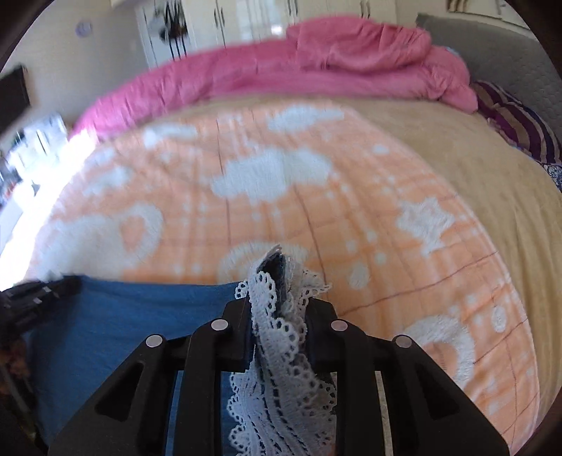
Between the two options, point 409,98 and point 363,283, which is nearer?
point 363,283

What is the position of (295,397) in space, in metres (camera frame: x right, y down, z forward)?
(0.006, 0.062, 0.062)

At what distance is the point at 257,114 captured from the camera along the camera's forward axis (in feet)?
1.244

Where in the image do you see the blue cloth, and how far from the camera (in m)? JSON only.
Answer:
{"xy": [122, 315], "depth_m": 0.134}

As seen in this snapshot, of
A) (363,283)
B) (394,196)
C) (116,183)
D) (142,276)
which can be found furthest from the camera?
(116,183)

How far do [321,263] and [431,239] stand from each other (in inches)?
4.14

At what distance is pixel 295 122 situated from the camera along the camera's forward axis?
1.106 feet

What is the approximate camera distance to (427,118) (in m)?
0.362

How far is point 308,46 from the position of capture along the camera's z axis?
0.462 m

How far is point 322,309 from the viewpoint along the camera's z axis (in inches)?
3.36

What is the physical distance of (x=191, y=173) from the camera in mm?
268

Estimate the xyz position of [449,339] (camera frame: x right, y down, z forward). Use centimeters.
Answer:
(11.8, 7.5, 9.9)

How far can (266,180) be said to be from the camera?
238mm

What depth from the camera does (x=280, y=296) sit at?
0.304 ft

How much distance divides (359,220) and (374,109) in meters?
0.366

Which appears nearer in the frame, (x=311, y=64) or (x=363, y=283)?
(x=363, y=283)

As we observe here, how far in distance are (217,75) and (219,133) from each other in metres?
0.368

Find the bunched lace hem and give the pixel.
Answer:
(281, 351)

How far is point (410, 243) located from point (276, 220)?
12.1 cm
